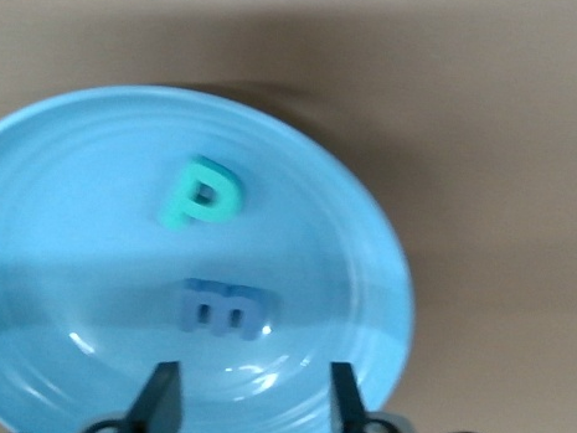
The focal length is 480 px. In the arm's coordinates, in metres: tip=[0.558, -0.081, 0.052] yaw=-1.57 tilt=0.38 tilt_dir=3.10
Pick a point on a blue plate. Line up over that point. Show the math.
Blue plate: pixel (20, 237)
Spot straight below the gripper: (261, 304)
Gap right in the image ≈ -0.097 m
Gap up in the image ≈ 0.032 m
Image right, in the arm's axes = (cos(yaw), sin(yaw)) = (cos(-1.57), sin(-1.57)) = (0.001, -1.000)
Image up, in the arm's axes = (-sin(yaw), cos(yaw)) = (1.000, 0.001)
Move = gap right * image right + gap up * image up = -0.097 * (0.001, -1.000) + 0.032 * (1.000, 0.001) = (0.032, 0.097) m
Goal = tip + move = (0.558, -0.081) + (0.032, 0.097) = (0.590, 0.016) m
Distance to move = sqrt(0.032^2 + 0.097^2) = 0.102 m
Lined up already (within 0.02 m)? 0.102 >= 0.02, so no
